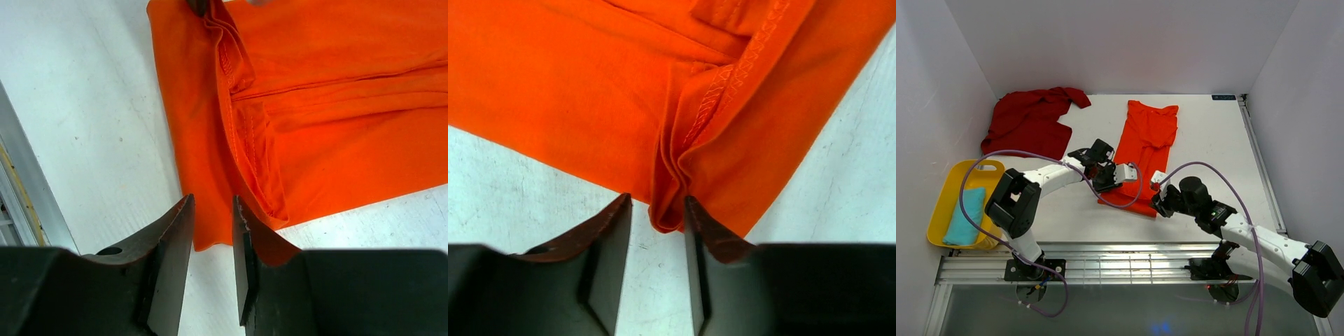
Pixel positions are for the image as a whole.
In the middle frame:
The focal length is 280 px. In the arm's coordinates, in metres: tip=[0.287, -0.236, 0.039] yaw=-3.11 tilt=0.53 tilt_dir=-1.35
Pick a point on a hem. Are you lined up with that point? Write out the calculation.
Hem: pixel (671, 202)
Spot straight below the gripper: (659, 193)
Gap right in the image: about 0.007 m
Gap up in the image: about -0.005 m
Image right, in the arm's axes = (cos(yaw), sin(yaw)) = (cos(-3.11), sin(-3.11)) = (-1.000, -0.032)
Image up, in the arm's axes = (-sin(yaw), cos(yaw)) = (0.032, -1.000)
Move = gap right * image right + gap up * image up = 0.007 * (-1.000, -0.032) + (-0.005) * (0.032, -1.000) = (-0.007, 0.005) m
Target = tip + move = (0.287, -0.236) + (-0.007, 0.005) = (0.280, -0.231) m
Length of the move = sqrt((-0.007)^2 + 0.005^2) = 0.009 m
Lined up (within 0.02 m)? 0.009 < 0.02, so yes
